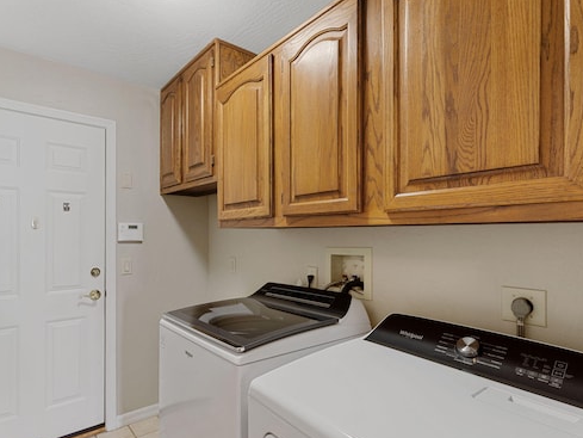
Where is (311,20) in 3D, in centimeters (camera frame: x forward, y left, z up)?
(124, -7, 72)

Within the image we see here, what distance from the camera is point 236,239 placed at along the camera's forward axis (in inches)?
89.5

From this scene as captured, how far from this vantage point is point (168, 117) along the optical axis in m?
2.22

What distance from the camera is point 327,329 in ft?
4.03

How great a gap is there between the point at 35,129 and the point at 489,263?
7.84 feet

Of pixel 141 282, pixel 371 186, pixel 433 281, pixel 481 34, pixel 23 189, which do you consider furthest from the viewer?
pixel 141 282

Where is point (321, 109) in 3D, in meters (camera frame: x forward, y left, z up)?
(1.19, -0.10, 0.38)

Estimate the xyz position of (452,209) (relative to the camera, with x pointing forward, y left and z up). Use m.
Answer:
(0.89, -0.41, 0.02)

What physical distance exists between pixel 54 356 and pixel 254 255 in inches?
54.7

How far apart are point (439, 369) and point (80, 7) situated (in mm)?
2023

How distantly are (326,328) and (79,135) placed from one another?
1933 millimetres

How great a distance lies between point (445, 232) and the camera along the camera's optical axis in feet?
4.09

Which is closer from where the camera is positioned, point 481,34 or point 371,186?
point 481,34

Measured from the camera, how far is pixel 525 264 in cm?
107

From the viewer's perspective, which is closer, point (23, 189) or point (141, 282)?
point (23, 189)

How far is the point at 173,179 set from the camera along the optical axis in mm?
2129

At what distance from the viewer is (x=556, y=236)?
103 centimetres

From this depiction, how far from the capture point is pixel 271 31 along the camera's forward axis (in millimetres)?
1765

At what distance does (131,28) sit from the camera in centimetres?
164

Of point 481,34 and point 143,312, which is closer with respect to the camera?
point 481,34

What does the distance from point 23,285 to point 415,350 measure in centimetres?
210

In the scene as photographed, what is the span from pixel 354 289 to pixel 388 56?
94cm

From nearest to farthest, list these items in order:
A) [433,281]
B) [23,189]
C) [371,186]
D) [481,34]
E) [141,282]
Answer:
[481,34] → [371,186] → [433,281] → [23,189] → [141,282]
